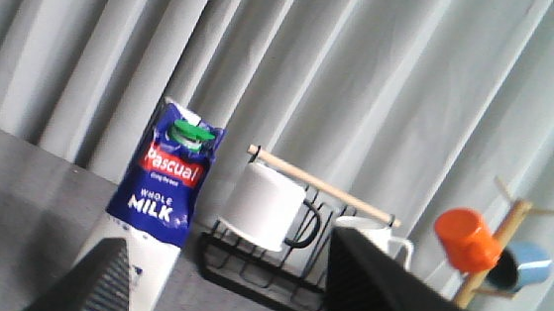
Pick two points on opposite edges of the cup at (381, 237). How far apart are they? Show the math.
Physical size ≈ 10.2 cm
Endpoints: (345, 216), (412, 256)
Size in pixels = sqrt((412 - 345)^2 + (256 - 216)^2) = 78 px
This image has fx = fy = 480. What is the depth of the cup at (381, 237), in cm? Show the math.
Distance = focal length * physical size / size in pixels = 480 * 10.2 / 78 = 62.8 cm
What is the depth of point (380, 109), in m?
0.835
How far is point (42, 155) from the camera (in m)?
0.740
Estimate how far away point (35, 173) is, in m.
0.659
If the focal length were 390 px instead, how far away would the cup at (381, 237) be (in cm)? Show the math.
Distance = focal length * physical size / size in pixels = 390 * 10.2 / 78 = 51.0 cm
